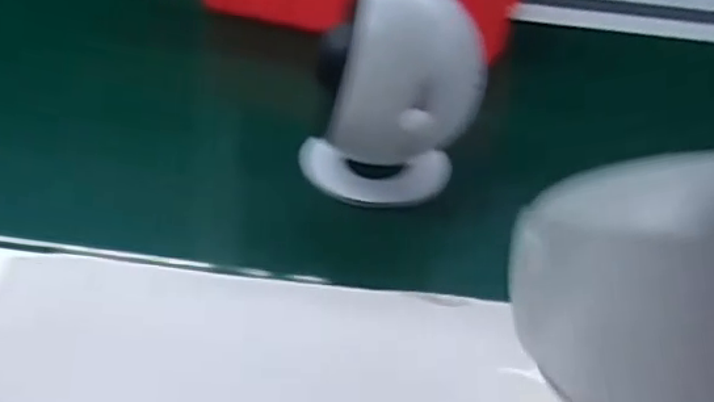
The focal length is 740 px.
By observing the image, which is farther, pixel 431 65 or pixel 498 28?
pixel 498 28

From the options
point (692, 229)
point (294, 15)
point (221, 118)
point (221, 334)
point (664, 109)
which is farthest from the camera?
point (221, 118)

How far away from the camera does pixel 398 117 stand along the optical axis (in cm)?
40.7

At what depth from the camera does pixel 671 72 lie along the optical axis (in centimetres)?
74.8

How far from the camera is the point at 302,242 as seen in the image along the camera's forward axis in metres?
0.881

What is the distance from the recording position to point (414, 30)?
0.415 meters

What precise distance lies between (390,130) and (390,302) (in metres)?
0.095

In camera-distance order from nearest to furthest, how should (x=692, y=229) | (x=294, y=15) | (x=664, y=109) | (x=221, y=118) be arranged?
(x=692, y=229) → (x=294, y=15) → (x=664, y=109) → (x=221, y=118)

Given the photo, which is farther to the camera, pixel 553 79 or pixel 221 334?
pixel 553 79

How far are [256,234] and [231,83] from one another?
0.182 metres

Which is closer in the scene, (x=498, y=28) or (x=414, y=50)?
(x=414, y=50)

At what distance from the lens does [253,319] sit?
0.400 m

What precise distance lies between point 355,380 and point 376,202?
12.6 centimetres

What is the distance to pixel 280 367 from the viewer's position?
1.306ft

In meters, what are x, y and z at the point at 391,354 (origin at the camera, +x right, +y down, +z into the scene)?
(0.019, 0.082, 0.402)

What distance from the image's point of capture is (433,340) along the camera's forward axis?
401mm

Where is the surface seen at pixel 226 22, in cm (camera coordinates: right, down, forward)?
(-14.2, -19.3, 80.1)

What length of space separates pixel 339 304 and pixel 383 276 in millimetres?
465

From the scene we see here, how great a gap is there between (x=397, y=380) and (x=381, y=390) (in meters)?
0.010

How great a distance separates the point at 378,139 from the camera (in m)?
0.413

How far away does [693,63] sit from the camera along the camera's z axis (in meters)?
0.734

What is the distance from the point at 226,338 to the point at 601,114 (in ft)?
1.784

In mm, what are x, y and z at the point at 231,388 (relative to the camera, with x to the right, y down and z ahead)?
(-65, 96, 388)
